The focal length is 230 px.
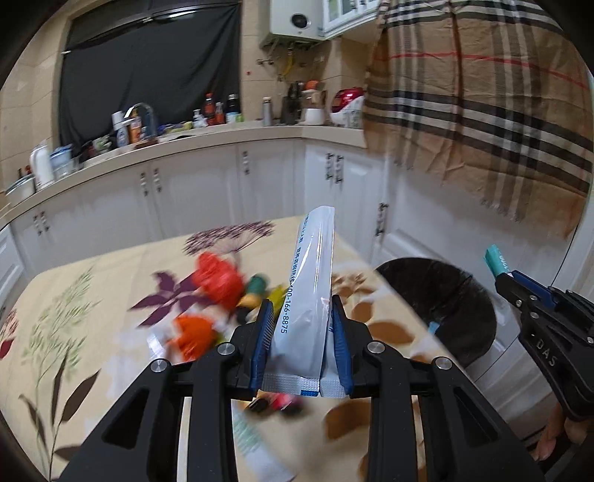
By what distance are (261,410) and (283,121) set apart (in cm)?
162.6

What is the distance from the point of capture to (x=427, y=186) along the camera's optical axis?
21.20 inches

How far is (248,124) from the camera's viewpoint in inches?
56.06

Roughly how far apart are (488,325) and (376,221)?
51.2cm

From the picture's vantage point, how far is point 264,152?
42.08 inches

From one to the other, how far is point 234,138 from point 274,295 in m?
0.96

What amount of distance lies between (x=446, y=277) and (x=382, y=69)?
23.25 inches

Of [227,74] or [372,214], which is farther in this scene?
[227,74]

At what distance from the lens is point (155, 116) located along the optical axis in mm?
1137

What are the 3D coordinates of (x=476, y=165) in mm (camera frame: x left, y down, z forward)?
(-365, -173, 342)

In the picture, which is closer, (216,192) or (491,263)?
(491,263)

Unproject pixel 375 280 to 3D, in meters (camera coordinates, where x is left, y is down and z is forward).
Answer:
(-0.103, 0.043, 0.298)

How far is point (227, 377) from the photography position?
0.205 ft

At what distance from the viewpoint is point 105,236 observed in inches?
34.47

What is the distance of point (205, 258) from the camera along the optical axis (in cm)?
28.7

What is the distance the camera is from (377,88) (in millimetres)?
500

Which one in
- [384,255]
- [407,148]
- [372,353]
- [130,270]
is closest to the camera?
[372,353]

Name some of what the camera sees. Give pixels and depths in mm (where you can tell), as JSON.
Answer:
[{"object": "small blue scrap", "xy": [432, 327]}, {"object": "white packet", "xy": [310, 296], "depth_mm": 103}]
